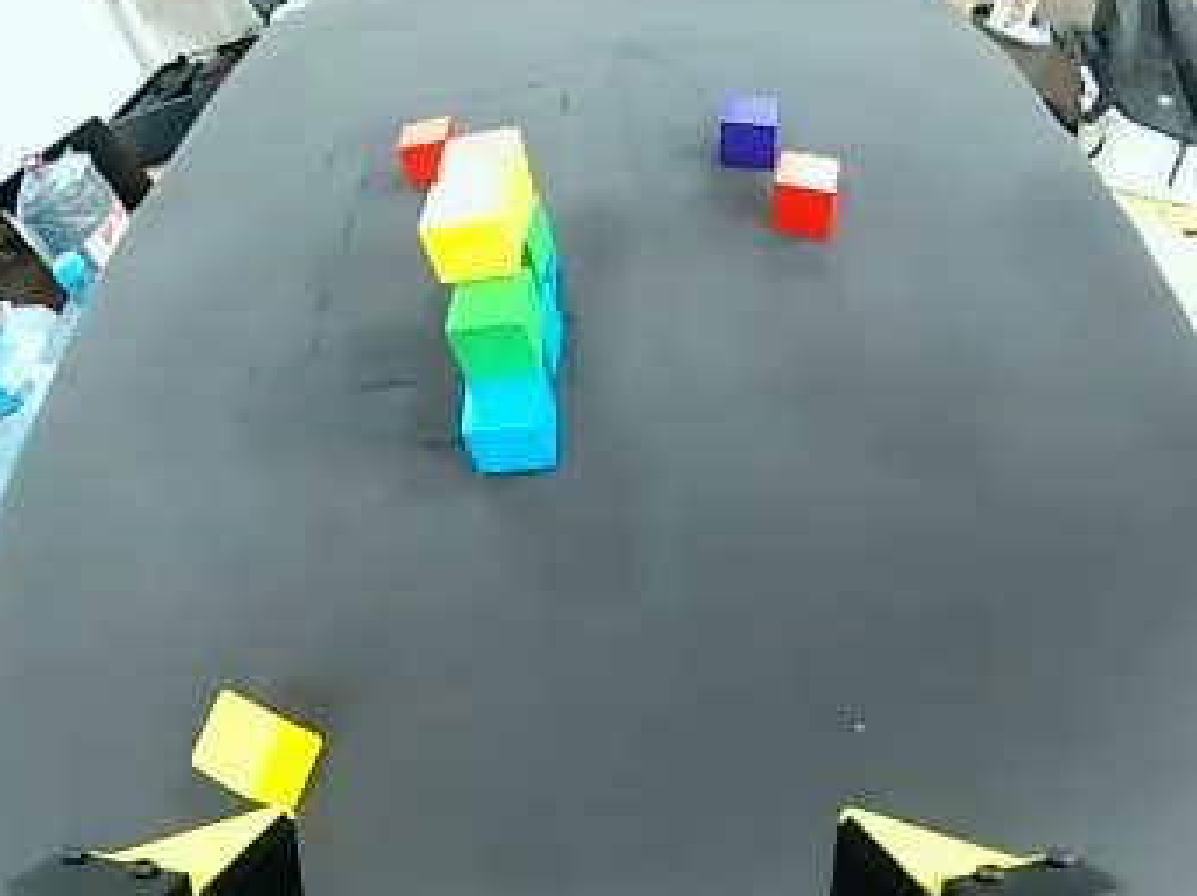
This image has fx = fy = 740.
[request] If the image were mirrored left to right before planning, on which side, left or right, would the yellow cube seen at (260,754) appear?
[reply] right
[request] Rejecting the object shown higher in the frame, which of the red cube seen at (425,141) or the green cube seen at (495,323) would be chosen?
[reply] the green cube
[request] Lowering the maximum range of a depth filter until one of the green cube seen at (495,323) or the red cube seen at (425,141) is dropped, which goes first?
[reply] the red cube
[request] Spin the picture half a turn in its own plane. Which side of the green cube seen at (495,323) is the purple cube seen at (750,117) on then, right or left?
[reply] left
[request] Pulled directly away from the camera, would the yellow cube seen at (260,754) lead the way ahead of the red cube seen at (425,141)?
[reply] no
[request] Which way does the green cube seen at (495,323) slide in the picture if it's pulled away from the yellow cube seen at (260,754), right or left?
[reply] right
